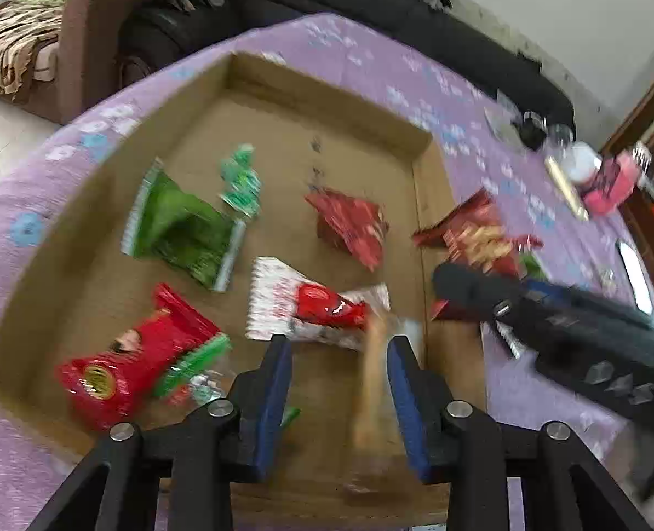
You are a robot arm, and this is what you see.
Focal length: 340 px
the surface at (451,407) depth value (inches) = 3.0
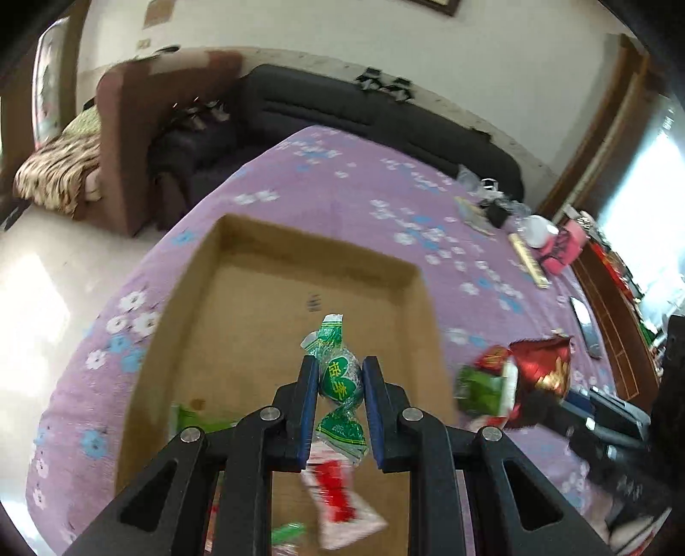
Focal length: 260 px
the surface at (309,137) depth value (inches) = 19.7
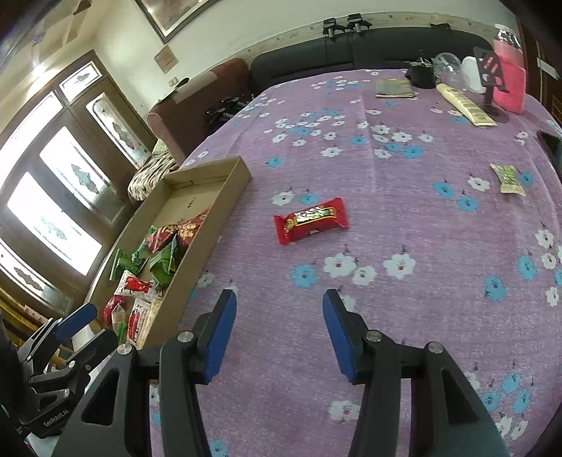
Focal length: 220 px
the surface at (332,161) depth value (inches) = 9.9
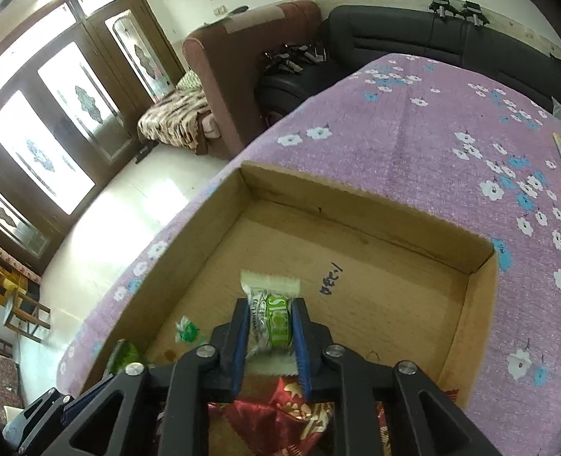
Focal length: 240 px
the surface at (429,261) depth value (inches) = 5.4
